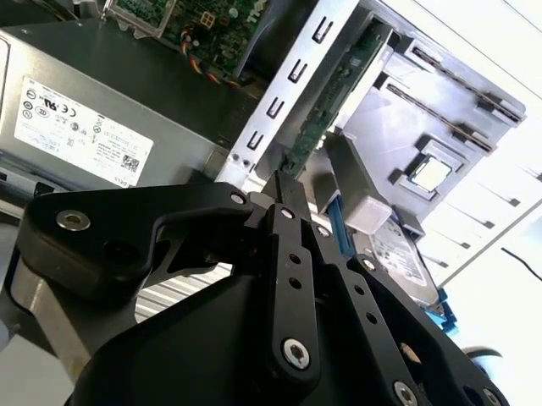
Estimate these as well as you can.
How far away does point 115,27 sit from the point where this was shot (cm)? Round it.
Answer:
28
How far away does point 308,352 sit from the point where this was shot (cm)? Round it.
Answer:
6
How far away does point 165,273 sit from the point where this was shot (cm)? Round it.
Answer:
9
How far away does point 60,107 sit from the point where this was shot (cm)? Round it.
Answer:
20
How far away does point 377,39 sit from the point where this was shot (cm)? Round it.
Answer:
26
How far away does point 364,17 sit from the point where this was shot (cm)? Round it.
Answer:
29
